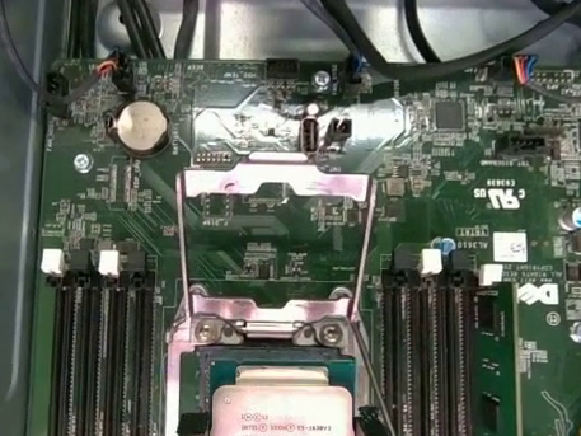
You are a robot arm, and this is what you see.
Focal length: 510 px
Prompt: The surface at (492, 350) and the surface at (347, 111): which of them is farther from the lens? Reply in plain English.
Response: The surface at (347, 111) sits farther back.

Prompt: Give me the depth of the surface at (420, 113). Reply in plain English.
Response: Looks like 208 millimeters.

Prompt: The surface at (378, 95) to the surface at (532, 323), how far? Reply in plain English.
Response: 107 millimeters or so.

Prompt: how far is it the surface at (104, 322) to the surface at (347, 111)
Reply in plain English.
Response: ~126 millimeters

